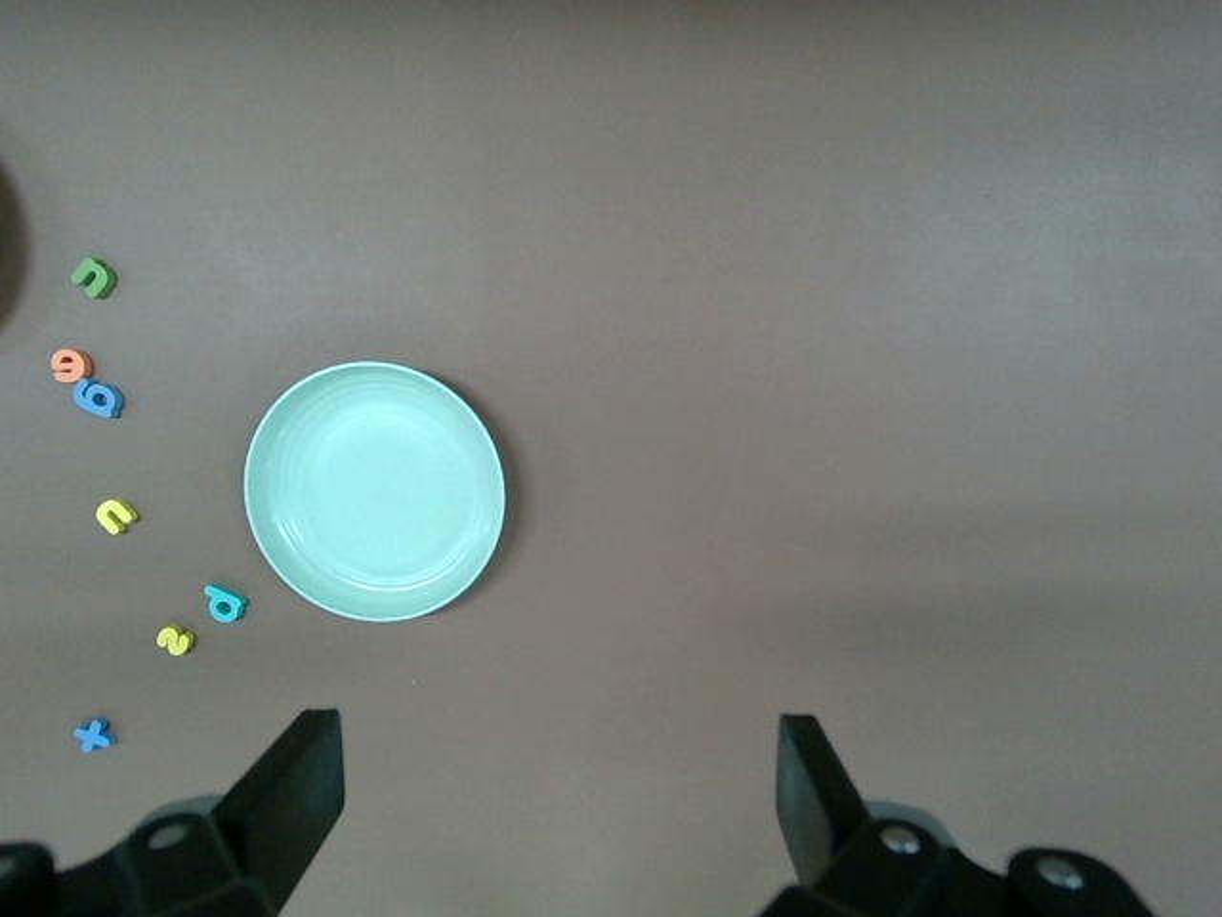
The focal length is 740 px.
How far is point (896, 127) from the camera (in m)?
0.532
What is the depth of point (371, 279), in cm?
55.6
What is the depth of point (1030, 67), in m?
0.524
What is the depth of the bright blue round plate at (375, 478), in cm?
56.4
